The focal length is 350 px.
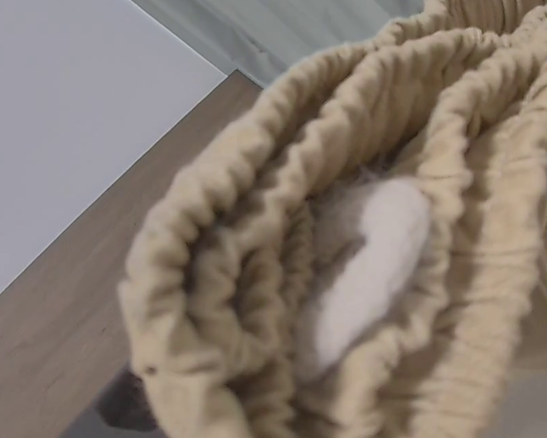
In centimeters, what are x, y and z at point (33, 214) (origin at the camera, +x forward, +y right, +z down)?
(91.3, -68.6, 2.2)

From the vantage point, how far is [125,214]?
3.229 ft

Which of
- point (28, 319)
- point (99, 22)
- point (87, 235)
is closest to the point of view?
point (28, 319)

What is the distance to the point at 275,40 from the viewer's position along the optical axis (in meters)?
1.142

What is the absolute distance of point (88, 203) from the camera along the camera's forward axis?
3.251 ft

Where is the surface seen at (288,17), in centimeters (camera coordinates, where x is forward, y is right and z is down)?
(104.3, 5.8, -65.5)

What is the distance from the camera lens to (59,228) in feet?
3.069

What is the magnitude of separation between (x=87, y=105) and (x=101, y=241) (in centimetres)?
48.3

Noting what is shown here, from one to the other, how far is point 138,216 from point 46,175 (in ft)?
1.053

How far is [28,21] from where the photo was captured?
1.019m

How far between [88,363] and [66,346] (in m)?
0.067

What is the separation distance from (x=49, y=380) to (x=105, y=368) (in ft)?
0.466

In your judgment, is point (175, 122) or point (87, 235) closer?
point (87, 235)

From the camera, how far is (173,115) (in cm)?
119.6

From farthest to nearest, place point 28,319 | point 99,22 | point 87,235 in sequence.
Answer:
point 99,22, point 87,235, point 28,319

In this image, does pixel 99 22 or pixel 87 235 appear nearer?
pixel 87 235

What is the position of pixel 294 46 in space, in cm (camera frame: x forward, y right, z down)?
(113.0, 8.1, -58.9)

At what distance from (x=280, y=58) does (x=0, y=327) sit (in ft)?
3.956

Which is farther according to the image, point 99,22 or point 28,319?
point 99,22

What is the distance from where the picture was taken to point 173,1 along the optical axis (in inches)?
45.19

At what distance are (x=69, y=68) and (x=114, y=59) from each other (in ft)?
0.577

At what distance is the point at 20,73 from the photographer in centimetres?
97.6

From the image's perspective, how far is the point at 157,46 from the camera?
1.247m
